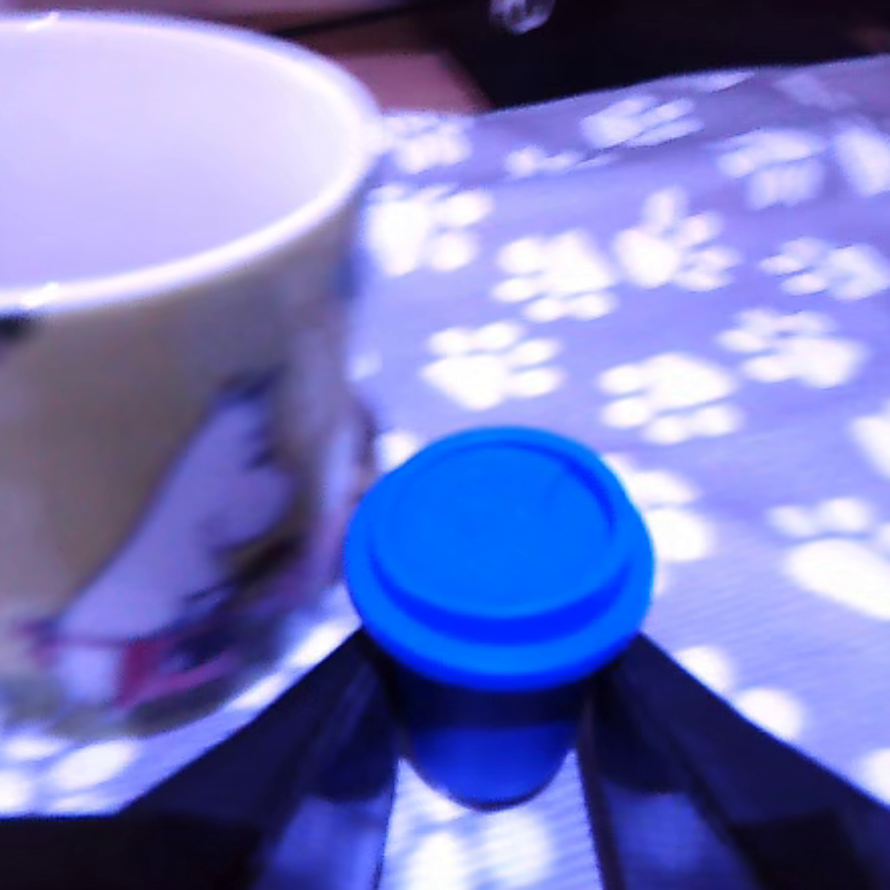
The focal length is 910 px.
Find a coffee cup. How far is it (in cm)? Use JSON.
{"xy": [61, 344], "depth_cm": 8.8}
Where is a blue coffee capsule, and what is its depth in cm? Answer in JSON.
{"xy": [498, 567], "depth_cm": 9.9}
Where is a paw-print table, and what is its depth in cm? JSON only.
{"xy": [850, 344], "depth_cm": 22.6}
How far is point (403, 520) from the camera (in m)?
0.104
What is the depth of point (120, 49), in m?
0.144
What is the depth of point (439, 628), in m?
0.096
